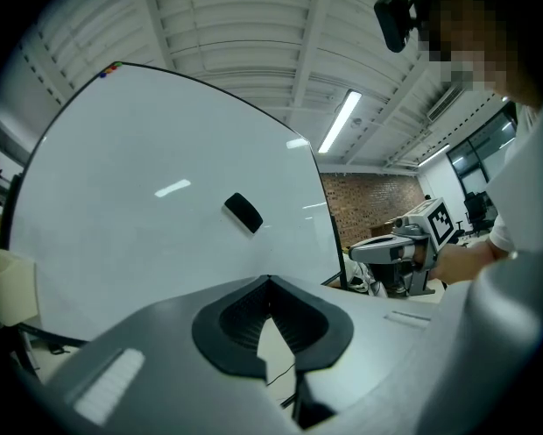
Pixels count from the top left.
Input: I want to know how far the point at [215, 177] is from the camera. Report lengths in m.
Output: From the viewpoint of this photo, the point at [215, 177] is 0.345 metres away.
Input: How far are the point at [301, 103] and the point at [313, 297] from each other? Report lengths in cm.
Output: Between the point at [301, 103] and the point at [313, 297], the distance is 250.9 centimetres.
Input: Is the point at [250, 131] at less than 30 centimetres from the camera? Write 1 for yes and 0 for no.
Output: 0
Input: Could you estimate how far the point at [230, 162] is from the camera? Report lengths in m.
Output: From where the picture was taken, the point at [230, 162] is about 0.394 metres away.
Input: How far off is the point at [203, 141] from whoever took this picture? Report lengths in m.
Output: The camera sees the point at [203, 141] at a depth of 0.346 metres.
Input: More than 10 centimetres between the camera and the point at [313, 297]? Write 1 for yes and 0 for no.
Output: 0
